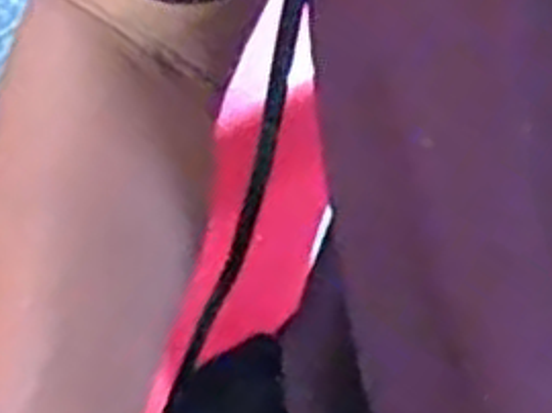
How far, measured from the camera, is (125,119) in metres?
0.334

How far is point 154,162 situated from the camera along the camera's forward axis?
0.333 meters

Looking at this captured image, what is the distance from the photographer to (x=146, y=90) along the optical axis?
0.342m

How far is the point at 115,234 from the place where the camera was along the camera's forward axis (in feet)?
1.036

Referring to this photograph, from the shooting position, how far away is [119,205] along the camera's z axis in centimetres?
32.1

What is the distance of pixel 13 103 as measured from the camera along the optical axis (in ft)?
1.114

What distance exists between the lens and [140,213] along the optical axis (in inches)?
12.75

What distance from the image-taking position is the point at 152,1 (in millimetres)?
337

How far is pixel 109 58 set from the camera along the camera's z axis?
34.2cm

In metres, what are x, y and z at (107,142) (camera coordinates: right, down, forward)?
(-0.044, -0.017, 0.330)
